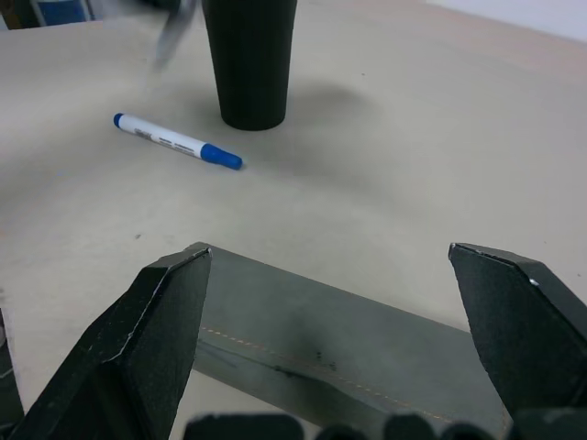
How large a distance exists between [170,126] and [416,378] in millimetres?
257

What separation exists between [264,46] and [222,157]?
0.085 m

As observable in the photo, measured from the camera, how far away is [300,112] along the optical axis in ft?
1.063

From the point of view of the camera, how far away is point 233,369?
0.149 meters

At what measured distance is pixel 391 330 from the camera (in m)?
0.162

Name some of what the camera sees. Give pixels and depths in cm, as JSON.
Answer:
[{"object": "black cup", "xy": [249, 64], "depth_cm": 26.6}]

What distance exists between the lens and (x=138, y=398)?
0.202 feet

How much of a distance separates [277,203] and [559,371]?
0.186 meters

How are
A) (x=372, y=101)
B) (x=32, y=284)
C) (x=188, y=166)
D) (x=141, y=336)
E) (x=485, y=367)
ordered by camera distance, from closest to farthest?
(x=141, y=336)
(x=485, y=367)
(x=32, y=284)
(x=188, y=166)
(x=372, y=101)

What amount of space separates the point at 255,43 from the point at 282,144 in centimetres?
7.4

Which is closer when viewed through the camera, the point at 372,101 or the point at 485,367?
the point at 485,367

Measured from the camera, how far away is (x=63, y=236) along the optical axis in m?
0.208

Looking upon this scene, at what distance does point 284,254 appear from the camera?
0.669 feet

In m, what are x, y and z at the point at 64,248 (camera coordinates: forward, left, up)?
(0.202, 0.126, -0.016)

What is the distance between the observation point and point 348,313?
168 millimetres

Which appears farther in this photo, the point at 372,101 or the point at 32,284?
the point at 372,101

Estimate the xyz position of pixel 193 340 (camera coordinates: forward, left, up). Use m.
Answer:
(0.091, 0.024, -0.030)

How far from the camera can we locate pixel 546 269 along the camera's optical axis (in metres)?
0.074
